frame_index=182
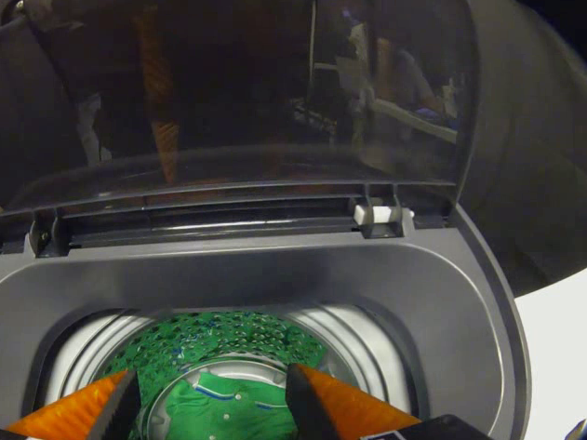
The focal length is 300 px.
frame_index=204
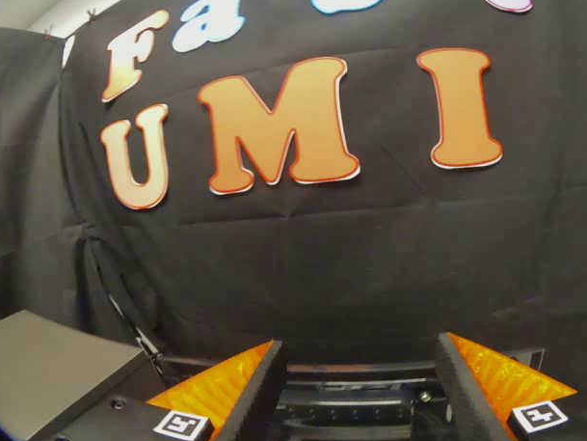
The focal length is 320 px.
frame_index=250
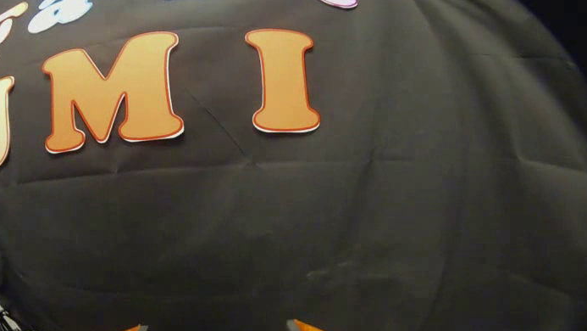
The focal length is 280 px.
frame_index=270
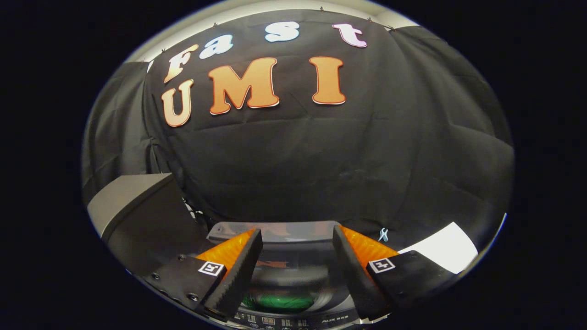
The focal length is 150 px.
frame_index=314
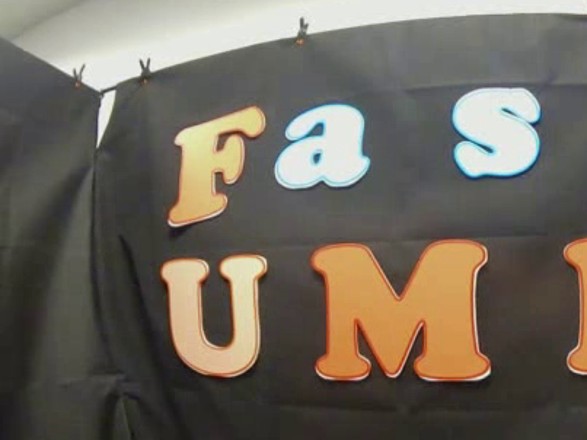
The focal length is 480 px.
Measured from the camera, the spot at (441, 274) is 37.6 inches away.
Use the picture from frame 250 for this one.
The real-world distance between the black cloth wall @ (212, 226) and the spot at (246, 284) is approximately 8.4 inches.
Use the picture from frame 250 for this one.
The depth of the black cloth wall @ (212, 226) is 25.5 inches.
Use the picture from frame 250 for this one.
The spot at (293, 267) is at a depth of 27.9 inches.
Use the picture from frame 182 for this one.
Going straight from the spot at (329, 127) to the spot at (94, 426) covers 9.0 inches.
